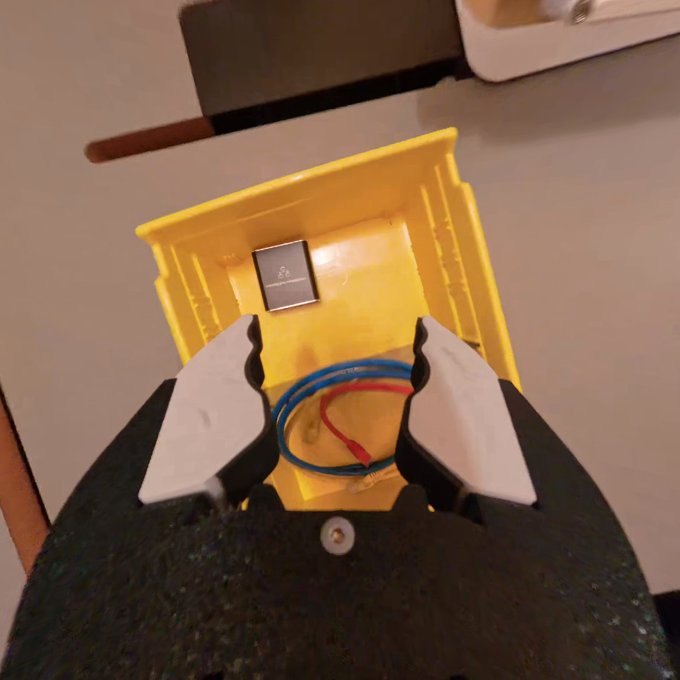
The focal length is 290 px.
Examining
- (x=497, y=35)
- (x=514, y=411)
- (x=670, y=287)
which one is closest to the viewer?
(x=514, y=411)

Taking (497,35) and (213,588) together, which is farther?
(497,35)

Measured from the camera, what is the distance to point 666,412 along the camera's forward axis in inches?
11.91

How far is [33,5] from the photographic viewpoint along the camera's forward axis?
0.854ft

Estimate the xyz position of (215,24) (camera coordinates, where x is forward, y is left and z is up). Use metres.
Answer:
(0.263, 0.114, 0.291)

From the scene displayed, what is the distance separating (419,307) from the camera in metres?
0.289

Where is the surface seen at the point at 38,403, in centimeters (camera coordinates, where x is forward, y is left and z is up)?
(29.7, 31.4, -6.7)

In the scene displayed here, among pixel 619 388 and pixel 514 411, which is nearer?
pixel 514 411

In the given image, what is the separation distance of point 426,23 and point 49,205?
0.397m

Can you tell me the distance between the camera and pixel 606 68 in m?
0.268

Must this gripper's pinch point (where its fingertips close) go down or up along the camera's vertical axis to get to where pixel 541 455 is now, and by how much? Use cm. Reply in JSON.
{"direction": "down", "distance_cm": 3.8}

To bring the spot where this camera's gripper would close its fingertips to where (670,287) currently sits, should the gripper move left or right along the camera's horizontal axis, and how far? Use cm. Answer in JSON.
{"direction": "right", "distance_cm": 33.5}

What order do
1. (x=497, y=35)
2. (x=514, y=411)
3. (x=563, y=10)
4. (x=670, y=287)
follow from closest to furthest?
1. (x=514, y=411)
2. (x=563, y=10)
3. (x=497, y=35)
4. (x=670, y=287)

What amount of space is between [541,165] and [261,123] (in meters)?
0.277

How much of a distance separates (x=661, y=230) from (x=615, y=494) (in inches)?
11.02

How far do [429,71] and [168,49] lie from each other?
0.245 m

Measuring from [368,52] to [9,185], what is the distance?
0.366 m

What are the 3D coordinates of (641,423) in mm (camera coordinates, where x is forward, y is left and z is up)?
(304, -322, -89)

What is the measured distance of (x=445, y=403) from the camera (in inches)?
3.13

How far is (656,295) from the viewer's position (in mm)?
289

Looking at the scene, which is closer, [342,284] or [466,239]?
[466,239]

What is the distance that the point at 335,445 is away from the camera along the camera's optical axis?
0.302 meters

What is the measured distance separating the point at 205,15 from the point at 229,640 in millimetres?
420

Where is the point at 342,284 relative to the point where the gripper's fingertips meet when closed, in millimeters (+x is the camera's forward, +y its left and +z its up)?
(143, -3, 45)

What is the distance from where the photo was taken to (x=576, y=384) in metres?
0.299

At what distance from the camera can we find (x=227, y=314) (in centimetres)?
26.0

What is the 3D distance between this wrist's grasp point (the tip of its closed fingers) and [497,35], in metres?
0.326
